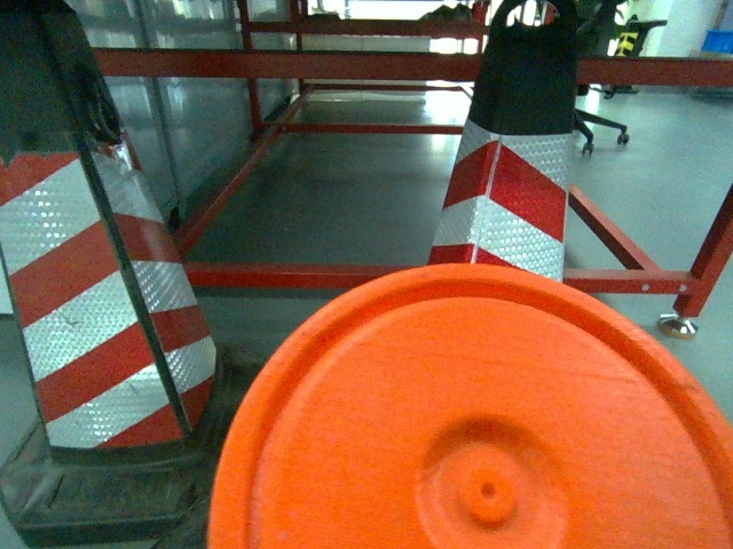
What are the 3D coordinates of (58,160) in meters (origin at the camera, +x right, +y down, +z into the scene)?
(-0.335, -0.134, 0.484)

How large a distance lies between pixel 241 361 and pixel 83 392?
11.57 inches

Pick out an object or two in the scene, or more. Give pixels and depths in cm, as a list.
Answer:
- capacitor (481, 424): 8.1 cm

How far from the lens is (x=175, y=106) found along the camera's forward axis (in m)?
1.422

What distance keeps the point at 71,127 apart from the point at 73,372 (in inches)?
12.03

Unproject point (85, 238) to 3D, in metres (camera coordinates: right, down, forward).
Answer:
(-0.329, -0.055, 0.519)

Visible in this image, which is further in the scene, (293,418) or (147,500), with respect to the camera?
(147,500)

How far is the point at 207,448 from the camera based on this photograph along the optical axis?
695mm

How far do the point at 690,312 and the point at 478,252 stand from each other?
0.757 m

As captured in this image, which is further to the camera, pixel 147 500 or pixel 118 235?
pixel 147 500

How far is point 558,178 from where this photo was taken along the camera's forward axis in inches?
22.59

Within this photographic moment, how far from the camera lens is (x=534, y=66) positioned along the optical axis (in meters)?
0.516

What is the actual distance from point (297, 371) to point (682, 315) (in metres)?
1.221

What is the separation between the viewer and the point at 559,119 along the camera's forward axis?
54.4 centimetres

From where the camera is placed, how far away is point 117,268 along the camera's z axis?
21.23 inches

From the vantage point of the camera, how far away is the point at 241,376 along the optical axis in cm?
82.9

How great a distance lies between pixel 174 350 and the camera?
0.632m

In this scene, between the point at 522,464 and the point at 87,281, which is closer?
the point at 522,464
